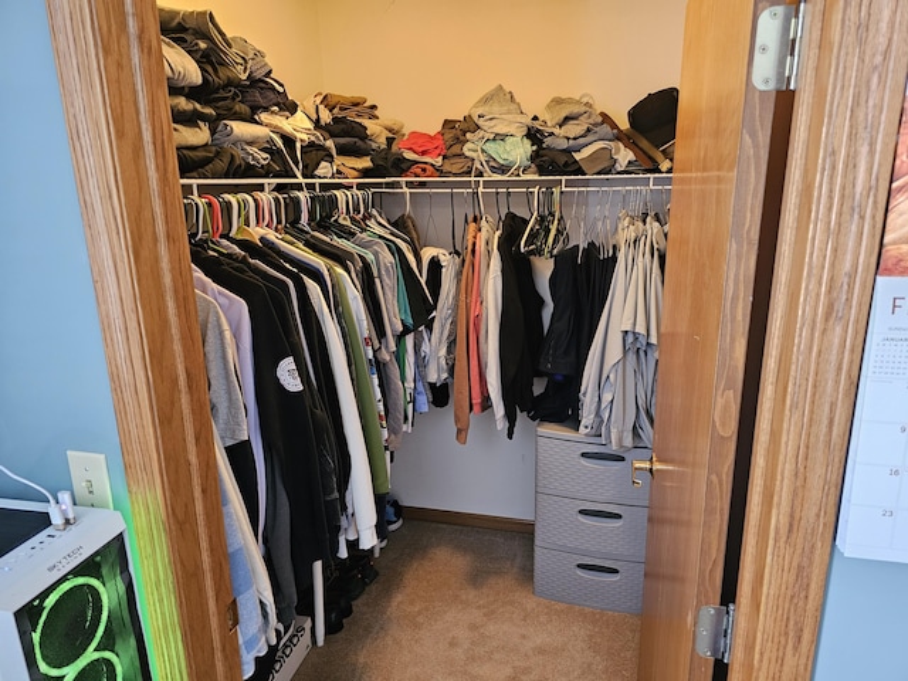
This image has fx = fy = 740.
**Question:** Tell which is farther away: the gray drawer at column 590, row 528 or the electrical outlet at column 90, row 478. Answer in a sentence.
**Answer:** The gray drawer is farther.

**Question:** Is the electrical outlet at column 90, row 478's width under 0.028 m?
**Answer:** No

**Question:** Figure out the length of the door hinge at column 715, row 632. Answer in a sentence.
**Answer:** It measures roughly 0.1 m.

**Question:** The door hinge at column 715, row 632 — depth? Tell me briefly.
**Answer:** Depth: 1.3 m.

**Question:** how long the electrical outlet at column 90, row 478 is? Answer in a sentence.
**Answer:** My estimate is 0.1 m.

